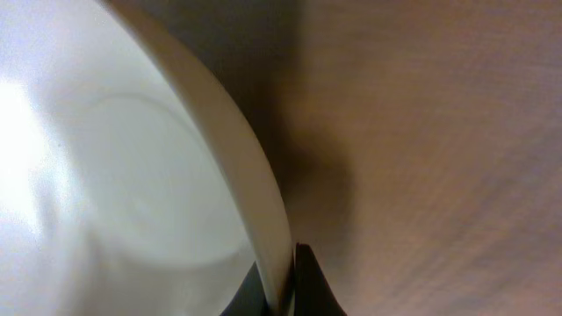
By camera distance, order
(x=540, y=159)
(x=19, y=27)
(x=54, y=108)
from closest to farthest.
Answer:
(x=540, y=159) < (x=19, y=27) < (x=54, y=108)

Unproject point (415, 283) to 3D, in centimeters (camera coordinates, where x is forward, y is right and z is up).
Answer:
(12.2, 5.9, -5.5)

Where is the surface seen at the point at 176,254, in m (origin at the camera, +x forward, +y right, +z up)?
(0.142, -0.051, -0.049)

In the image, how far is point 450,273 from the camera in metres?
0.113

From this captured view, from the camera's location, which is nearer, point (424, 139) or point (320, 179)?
point (424, 139)

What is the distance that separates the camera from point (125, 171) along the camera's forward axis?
14.0 centimetres

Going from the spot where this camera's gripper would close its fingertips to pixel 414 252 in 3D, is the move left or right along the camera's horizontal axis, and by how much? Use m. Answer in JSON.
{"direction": "right", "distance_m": 0.057}

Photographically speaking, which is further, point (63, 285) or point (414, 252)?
point (63, 285)

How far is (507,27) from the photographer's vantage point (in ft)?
0.280

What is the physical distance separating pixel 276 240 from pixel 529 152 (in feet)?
0.280

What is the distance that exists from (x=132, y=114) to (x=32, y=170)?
7.6 centimetres

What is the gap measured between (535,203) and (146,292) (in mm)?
172

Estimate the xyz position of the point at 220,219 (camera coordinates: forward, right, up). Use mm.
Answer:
(127, -26, -28)

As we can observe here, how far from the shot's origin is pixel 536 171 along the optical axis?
0.090m

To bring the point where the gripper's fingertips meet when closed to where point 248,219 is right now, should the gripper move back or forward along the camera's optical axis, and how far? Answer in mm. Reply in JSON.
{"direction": "back", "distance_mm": 27}

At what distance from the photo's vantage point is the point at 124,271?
0.497ft

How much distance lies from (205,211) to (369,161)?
0.076 m

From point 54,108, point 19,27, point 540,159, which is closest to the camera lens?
point 540,159

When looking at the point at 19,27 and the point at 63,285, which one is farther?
the point at 63,285

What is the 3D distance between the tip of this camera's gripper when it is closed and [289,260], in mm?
17

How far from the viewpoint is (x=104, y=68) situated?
11.6cm

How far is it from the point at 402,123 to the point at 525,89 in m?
0.037

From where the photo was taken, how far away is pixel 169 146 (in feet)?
0.412

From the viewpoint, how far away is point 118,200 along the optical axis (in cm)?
14.8

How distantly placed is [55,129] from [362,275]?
0.167 metres

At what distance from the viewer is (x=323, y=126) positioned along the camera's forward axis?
0.126 metres

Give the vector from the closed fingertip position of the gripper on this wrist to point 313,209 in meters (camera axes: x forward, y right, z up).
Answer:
(0.045, 0.017, 0.009)
